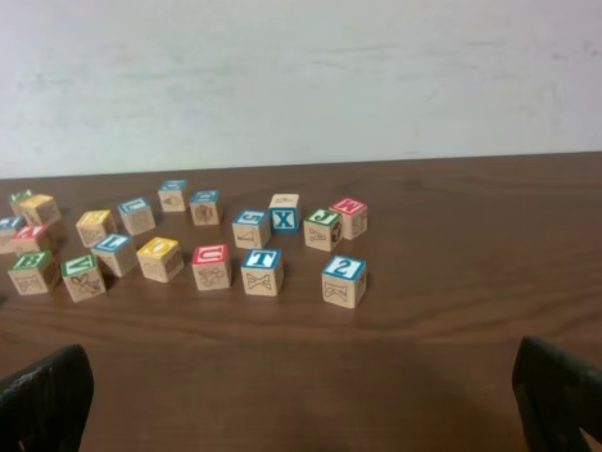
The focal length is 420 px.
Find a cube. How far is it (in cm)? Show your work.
Location: (345, 270)
Opposite edges: (339, 304), (348, 258)
Size in pixels = √((348 − 339)² + (304 − 258)²) = 47 px
Actual size ≈ 4.0 cm
Distance from the camera = focal length × actual size ÷ size in pixels = 420 × 4.0 ÷ 47 = 35.7 cm
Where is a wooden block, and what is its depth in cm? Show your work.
Location: (212, 258)
Opposite edges: (209, 245), (214, 288)
Size in pixels = √((214 − 209)² + (288 − 245)²) = 43 px
Actual size ≈ 4.0 cm
Distance from the camera = focal length × actual size ÷ size in pixels = 420 × 4.0 ÷ 43 = 39.1 cm
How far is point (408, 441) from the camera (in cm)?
25.0
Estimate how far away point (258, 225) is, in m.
0.42
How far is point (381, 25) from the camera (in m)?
0.53
